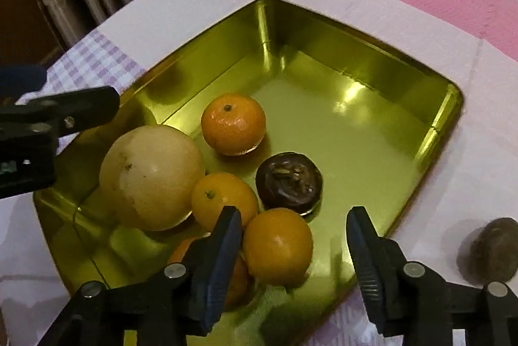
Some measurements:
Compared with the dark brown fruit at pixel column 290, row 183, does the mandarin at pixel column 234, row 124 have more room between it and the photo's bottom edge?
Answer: yes
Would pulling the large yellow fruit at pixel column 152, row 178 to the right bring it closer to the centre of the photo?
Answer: yes
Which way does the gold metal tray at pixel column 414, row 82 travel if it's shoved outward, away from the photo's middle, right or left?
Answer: right
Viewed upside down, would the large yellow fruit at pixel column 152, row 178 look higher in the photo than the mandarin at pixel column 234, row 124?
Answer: yes
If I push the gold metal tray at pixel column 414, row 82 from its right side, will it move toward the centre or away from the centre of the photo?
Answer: toward the centre
